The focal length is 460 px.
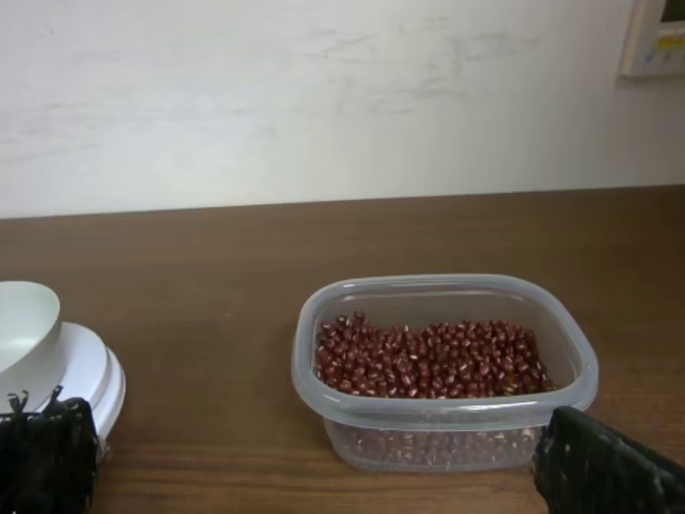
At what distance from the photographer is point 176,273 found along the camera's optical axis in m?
0.48

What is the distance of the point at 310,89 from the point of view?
56.1cm

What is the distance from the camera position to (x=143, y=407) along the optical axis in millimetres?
325

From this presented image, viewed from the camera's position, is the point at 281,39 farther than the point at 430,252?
Yes

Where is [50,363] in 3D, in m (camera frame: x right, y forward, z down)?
(-0.178, 0.274, 0.065)

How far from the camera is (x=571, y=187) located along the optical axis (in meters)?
0.62

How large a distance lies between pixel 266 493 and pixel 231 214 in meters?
0.41

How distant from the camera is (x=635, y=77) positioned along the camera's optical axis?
1.821ft

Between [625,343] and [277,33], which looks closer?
[625,343]

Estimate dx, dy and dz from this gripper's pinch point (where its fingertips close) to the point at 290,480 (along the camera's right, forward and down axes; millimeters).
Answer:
(-27, 177, 97)

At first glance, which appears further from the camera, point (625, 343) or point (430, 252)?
point (430, 252)

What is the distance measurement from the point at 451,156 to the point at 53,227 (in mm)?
536

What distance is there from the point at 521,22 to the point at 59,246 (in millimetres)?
604

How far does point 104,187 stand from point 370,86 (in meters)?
0.38

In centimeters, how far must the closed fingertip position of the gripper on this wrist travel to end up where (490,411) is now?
15.1

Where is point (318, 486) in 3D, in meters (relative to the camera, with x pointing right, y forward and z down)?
(-0.014, 0.268, 0.133)

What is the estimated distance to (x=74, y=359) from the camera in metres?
0.31

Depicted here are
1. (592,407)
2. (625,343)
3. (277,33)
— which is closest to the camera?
(592,407)

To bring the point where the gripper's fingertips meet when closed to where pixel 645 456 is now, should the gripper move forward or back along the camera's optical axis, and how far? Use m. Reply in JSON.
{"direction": "back", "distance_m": 0.023}

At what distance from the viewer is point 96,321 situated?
0.42 meters

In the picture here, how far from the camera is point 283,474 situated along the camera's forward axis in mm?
275

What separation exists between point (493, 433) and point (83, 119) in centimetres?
59.0

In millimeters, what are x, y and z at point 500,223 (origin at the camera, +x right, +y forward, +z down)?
(184, 550, -39)

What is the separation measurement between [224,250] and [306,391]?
1.048ft

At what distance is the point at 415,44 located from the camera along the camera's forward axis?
53.8 cm

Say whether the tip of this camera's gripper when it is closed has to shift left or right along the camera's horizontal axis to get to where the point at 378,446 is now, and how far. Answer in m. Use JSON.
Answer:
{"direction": "right", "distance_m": 0.024}

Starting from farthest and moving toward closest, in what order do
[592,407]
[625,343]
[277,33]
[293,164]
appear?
[293,164], [277,33], [625,343], [592,407]
